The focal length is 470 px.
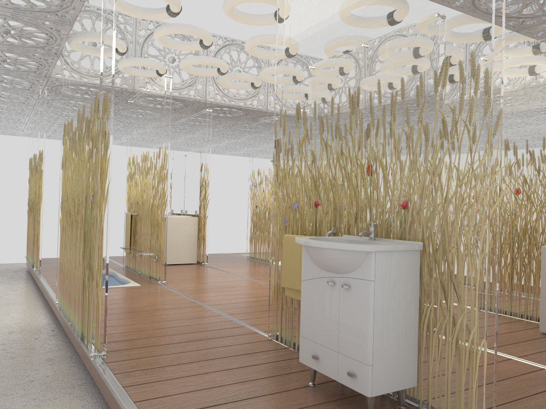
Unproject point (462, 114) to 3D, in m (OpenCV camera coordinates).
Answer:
(0.86, -0.41, 2.14)

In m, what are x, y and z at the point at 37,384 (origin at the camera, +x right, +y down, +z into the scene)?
(-1.47, 1.13, 2.96)

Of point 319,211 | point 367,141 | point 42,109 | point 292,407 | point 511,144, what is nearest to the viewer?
point 292,407

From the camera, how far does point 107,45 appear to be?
3116 millimetres

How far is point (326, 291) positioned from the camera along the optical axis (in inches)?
96.8

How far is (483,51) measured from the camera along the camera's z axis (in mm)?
2057

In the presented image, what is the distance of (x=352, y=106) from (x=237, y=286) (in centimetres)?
357

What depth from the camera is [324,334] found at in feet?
8.06

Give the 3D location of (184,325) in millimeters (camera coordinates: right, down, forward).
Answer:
(-723, 993, 3872)

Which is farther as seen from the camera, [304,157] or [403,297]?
[304,157]

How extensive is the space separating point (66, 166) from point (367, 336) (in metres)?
3.08

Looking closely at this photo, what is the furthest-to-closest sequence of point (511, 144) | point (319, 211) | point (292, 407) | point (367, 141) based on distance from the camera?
1. point (511, 144)
2. point (319, 211)
3. point (367, 141)
4. point (292, 407)

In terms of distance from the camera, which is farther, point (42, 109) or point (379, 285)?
point (42, 109)

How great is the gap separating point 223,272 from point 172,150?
10.8ft

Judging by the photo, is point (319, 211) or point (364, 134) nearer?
point (364, 134)

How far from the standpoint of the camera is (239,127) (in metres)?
10.6

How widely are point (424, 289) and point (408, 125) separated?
32.6 inches

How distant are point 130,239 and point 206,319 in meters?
3.14

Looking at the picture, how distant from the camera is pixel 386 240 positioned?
98.2 inches

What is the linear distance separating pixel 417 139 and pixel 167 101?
426cm

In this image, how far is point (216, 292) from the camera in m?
5.41

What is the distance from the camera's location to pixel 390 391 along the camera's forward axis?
7.31 feet

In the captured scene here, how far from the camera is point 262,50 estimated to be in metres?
6.29
